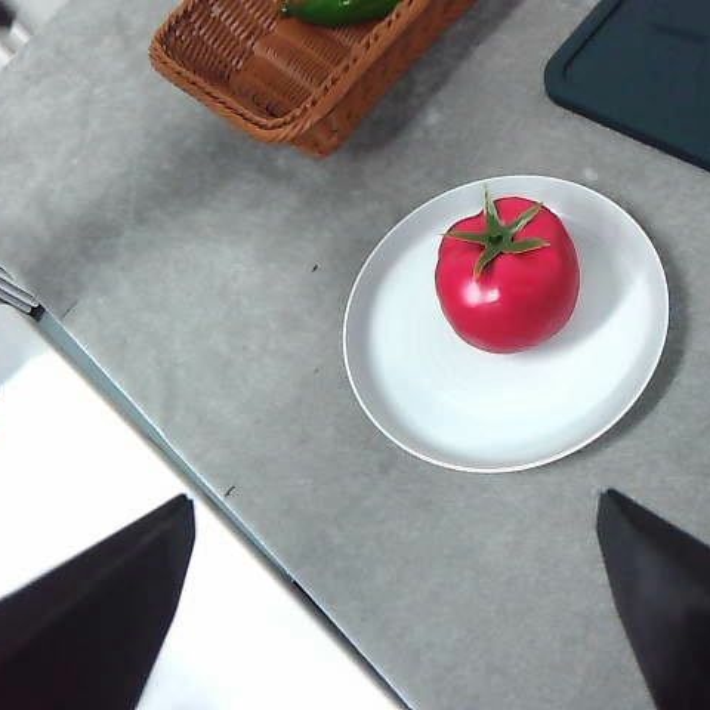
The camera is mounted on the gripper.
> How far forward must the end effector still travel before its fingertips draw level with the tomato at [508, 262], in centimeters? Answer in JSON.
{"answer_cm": 22.9}
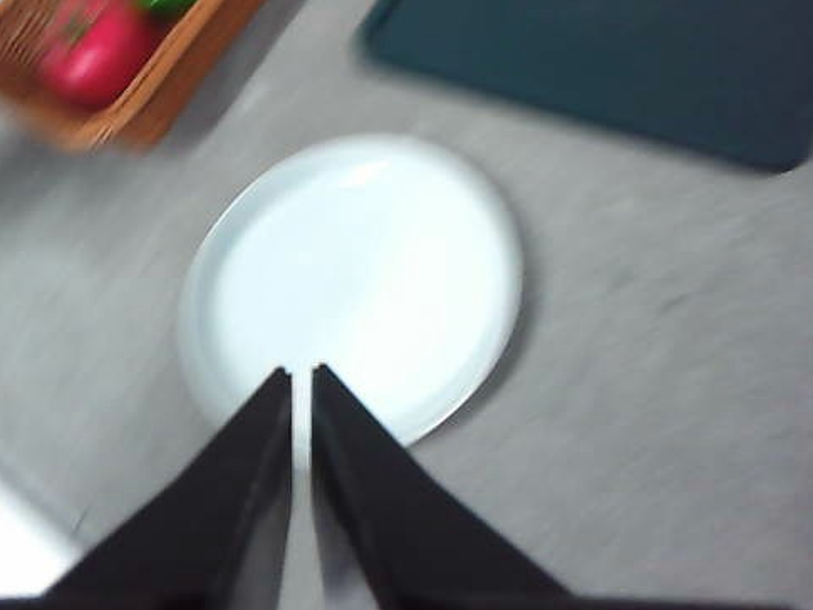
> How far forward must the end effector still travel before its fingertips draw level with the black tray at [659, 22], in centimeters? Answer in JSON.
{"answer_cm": 32.7}
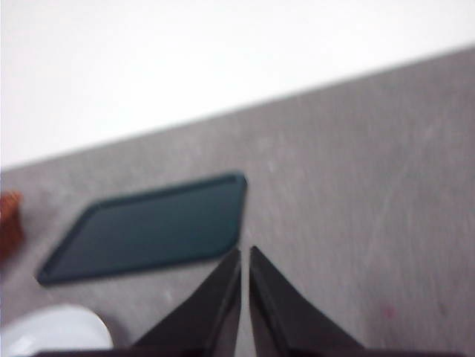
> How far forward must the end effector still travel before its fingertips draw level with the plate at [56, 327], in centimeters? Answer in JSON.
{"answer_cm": 15.4}
